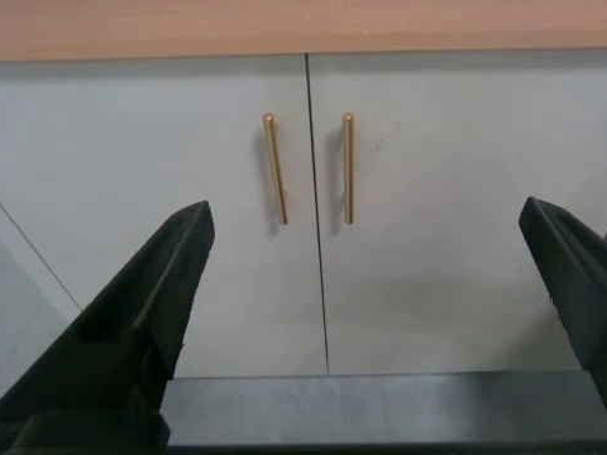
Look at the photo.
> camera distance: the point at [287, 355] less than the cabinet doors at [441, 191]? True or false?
false
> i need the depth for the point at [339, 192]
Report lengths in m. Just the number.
0.510
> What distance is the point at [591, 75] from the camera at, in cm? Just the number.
39.0
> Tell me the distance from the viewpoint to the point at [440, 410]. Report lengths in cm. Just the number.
89.5
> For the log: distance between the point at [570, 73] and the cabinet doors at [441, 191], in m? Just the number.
0.182
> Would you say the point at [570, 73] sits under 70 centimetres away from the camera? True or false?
true
